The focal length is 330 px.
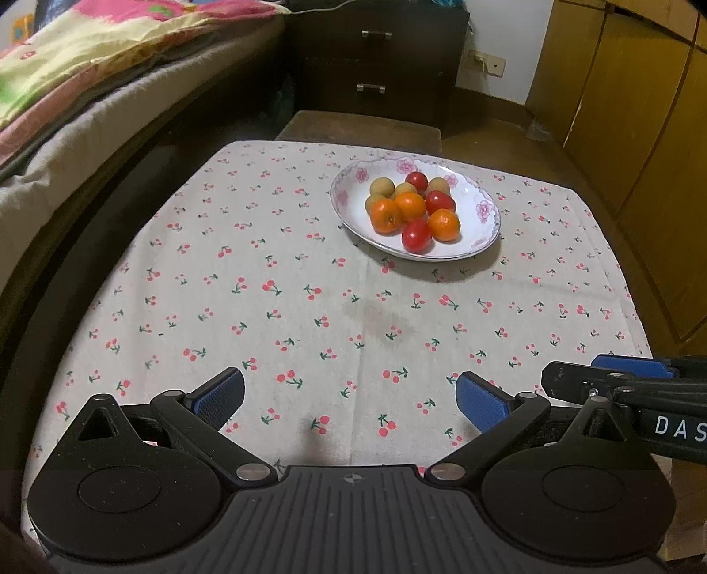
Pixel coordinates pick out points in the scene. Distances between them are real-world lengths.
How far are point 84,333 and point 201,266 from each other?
0.453 ft

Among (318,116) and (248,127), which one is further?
(248,127)

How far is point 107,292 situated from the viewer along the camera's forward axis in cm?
26.3

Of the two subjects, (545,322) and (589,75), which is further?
(589,75)

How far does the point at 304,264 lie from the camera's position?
310 mm

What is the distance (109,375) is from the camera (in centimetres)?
21.6

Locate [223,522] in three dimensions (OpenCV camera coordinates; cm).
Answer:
(-2.2, 3.9, 4.5)

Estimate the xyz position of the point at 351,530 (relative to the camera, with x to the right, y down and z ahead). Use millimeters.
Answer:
(0, 39, 46)

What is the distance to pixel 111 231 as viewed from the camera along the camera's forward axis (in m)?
0.291

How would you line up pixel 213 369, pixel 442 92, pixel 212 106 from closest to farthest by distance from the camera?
pixel 213 369 → pixel 212 106 → pixel 442 92

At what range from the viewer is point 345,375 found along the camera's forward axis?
0.246 m

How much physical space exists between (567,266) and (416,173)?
8.56 inches

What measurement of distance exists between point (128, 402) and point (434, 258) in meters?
0.284

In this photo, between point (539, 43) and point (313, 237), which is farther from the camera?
point (539, 43)

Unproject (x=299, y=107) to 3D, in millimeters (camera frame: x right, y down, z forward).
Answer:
(-184, -665, 1001)

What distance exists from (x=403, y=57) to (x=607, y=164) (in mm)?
721

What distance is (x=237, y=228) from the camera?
0.333 metres

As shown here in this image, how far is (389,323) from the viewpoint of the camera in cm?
27.8

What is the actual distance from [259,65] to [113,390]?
2.641 feet

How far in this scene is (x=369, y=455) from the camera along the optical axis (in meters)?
0.210

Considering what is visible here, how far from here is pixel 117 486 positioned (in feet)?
0.151

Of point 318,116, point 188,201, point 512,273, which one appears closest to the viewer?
point 512,273

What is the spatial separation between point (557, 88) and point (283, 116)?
1.056 metres
